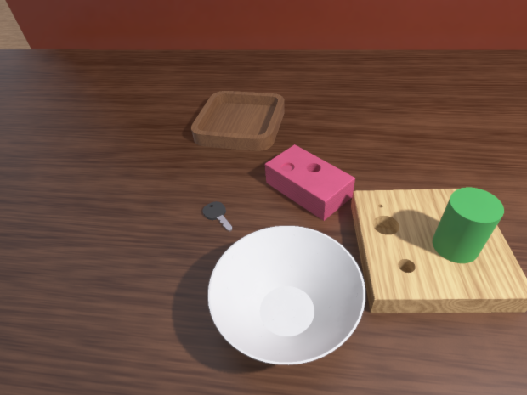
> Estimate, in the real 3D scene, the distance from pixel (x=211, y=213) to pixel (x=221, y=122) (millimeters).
161
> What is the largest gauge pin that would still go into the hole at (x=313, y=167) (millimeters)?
14
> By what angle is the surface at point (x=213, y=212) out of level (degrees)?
1
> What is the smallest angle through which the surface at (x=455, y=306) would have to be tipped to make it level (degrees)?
90
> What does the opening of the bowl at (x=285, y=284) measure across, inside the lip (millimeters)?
106
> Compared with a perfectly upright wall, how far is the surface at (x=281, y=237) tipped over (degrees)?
39
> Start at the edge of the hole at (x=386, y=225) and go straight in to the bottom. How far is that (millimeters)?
16
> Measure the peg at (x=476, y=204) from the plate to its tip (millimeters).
48
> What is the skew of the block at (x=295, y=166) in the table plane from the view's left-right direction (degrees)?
47
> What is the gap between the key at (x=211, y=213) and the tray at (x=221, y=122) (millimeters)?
91
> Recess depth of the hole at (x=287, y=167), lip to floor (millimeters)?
3
